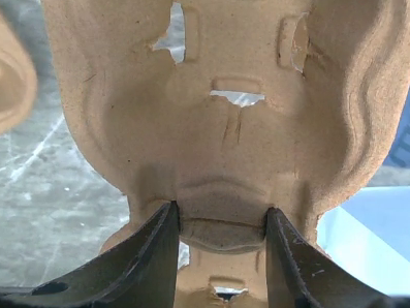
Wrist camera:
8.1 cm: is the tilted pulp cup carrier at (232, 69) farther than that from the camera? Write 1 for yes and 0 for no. 1
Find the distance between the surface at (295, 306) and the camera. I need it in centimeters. 6.3 cm.
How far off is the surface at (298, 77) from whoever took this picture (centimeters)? 15.1 cm.
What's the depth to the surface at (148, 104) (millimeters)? 153 mm.
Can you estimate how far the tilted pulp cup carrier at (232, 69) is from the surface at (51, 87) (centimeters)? 24.4 cm.
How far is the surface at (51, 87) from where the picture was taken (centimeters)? 35.5 cm.
